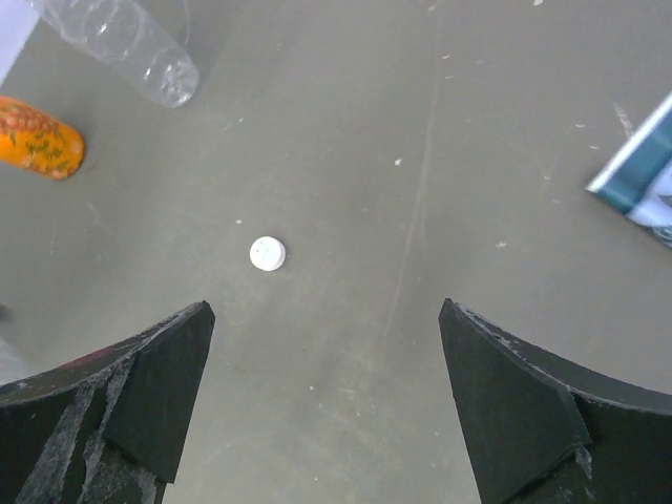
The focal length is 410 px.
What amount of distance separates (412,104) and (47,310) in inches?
17.16

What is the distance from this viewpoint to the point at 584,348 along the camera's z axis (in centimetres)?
30.4

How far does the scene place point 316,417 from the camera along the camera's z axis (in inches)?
13.67

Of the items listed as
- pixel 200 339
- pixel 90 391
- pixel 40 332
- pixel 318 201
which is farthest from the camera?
pixel 40 332

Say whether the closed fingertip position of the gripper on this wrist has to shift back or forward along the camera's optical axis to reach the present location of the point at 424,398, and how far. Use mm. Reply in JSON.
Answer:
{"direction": "forward", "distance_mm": 179}

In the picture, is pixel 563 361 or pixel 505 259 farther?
pixel 505 259

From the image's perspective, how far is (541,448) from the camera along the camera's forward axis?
0.079 metres

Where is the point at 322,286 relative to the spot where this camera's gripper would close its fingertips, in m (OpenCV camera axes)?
(-0.008, 0.007, 0.216)

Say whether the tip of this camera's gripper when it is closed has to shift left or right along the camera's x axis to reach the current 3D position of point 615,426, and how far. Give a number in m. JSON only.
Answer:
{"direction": "right", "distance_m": 0.044}

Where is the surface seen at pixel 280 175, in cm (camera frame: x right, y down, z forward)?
(-5.3, -7.6, 39.5)

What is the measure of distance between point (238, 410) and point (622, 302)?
0.323m

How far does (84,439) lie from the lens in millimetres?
72

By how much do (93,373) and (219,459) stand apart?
1.072 feet

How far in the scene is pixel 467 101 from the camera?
36.0 cm

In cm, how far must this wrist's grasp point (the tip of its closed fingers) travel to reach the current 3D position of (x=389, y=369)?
20.9

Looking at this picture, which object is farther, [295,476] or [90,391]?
[295,476]

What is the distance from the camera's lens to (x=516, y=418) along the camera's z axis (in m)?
0.090

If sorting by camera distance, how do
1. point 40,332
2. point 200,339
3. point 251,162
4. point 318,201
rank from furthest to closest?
point 40,332 → point 251,162 → point 318,201 → point 200,339

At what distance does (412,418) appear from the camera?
0.328m

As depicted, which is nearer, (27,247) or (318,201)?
(318,201)

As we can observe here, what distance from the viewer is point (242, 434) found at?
0.362 metres

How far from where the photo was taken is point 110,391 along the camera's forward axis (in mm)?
81

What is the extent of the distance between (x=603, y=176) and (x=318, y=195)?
0.228m

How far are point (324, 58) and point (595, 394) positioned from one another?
402 millimetres

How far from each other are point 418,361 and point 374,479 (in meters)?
0.100

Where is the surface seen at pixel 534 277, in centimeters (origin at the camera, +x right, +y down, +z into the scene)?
(15.6, 1.7, 32.1)

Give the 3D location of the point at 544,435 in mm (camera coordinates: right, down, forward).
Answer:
(40, 35, 78)
